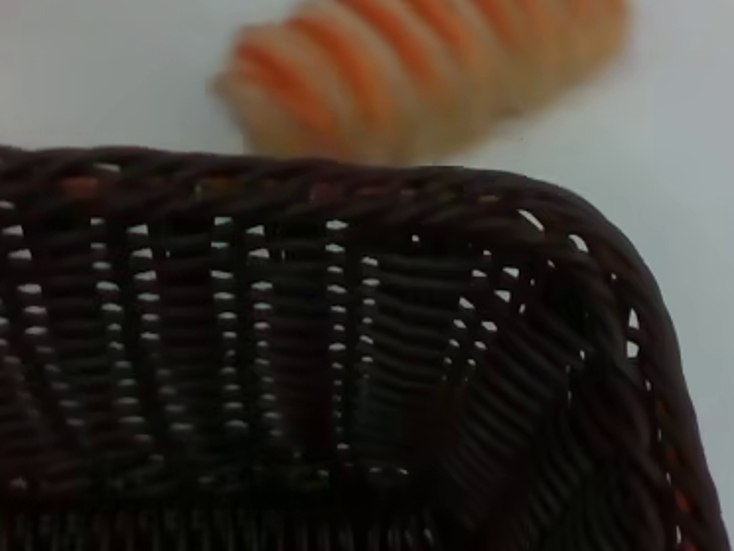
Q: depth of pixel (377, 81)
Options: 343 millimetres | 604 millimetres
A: 343 millimetres
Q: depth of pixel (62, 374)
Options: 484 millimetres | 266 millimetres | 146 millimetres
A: 266 millimetres
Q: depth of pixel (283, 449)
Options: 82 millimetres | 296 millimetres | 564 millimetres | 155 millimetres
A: 296 millimetres
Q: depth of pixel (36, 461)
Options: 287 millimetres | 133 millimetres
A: 287 millimetres
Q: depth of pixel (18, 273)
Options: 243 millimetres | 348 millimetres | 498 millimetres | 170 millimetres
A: 243 millimetres
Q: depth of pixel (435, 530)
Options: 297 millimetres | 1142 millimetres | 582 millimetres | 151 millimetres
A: 297 millimetres
